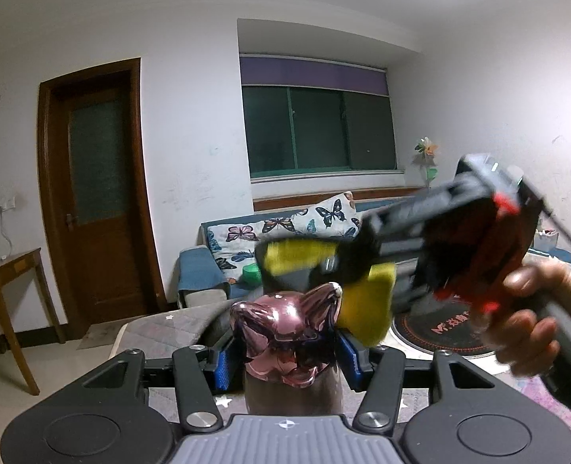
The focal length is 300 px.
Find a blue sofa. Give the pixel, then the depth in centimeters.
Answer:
[199, 270], 153.6 centimeters

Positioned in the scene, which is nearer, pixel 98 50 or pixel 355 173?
pixel 98 50

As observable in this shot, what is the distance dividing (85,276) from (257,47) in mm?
2835

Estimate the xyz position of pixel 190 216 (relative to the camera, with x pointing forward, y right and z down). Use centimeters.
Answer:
(221.5, -73.6, -12.8)

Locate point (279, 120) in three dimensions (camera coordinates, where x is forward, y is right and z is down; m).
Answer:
(3.091, -0.068, -1.229)

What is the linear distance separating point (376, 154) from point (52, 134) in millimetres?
3517

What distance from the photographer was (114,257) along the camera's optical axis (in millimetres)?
2245

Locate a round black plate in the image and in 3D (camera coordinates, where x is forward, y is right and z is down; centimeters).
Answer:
[445, 325], at (46.4, 29.6, 16.5)

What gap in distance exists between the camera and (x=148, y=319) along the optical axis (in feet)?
1.965

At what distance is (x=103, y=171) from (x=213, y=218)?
1.098m

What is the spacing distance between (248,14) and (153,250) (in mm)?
2221

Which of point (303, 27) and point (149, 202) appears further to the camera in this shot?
point (303, 27)

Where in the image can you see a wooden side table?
(6, 270)

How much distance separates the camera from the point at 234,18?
2.099 metres

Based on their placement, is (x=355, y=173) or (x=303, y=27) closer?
(x=303, y=27)

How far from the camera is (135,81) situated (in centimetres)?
190.9

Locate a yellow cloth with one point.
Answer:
(365, 313)

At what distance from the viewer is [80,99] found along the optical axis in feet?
6.462

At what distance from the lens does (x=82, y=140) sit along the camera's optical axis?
204.3 cm

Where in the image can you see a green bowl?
(252, 273)

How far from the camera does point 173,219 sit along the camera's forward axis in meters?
2.171

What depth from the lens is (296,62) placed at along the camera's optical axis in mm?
3059

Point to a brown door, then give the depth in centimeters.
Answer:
[97, 189], 214.8 centimeters
